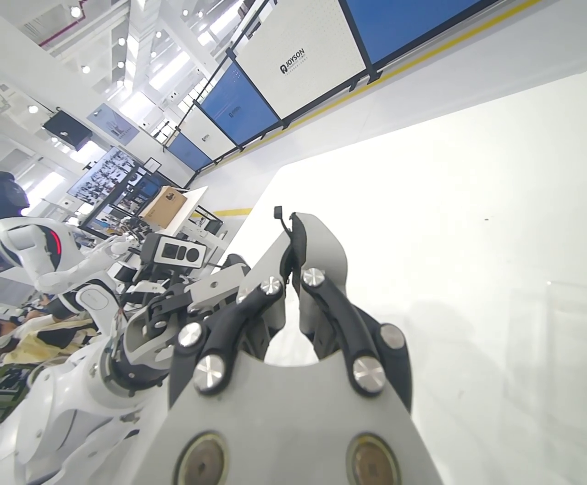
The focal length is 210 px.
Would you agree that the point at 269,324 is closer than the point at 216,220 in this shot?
Yes

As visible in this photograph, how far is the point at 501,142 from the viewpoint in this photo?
273 millimetres

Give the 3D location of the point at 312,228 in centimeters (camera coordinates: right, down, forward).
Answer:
(0.3, 0.0, 10.8)

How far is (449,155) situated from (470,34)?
2.14m

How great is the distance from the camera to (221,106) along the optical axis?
3.23 m

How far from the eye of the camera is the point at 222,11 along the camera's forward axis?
3958mm

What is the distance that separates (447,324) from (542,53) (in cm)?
181.1

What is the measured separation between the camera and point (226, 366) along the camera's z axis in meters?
0.06

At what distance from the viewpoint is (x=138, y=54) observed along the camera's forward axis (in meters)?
3.97

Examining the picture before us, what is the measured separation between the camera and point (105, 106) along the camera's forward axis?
3.73 meters

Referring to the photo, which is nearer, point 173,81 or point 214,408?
point 214,408

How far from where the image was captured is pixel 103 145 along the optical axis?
3.80 meters

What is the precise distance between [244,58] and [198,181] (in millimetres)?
3139

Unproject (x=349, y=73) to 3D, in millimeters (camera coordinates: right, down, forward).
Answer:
(459, -1683, 2223)

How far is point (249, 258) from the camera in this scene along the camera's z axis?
508 millimetres

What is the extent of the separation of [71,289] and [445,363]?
155.4 cm

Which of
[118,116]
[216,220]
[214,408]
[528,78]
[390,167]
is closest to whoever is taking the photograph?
[214,408]

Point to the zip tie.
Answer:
(277,212)
